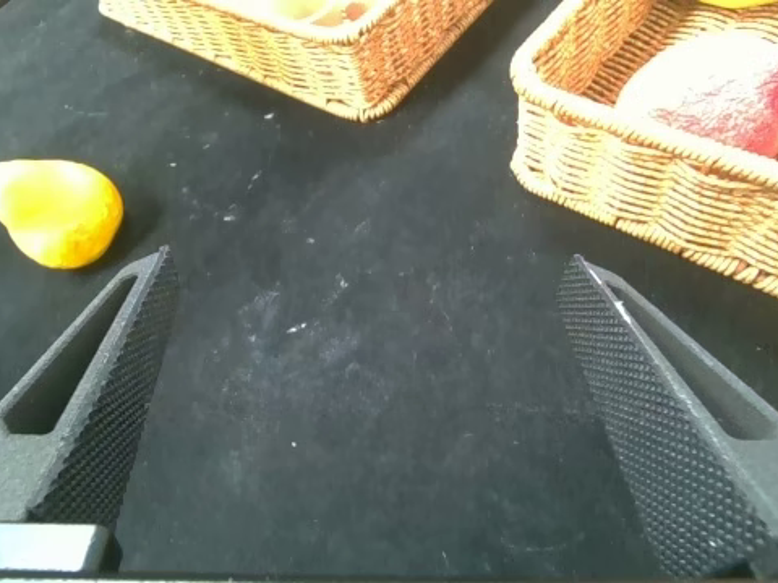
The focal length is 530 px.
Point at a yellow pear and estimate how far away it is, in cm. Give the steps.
Pixel: (52, 211)
Opposite edges: (51, 159), (51, 268)
Size in the image = 268 - 159 = 109 px
Actual size ≈ 7.0 cm
Depth = focal length × actual size / size in the image = 530 × 7.0 / 109 = 34.0 cm
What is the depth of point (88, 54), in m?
0.519
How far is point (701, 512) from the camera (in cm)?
7.4
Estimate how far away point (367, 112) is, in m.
0.351
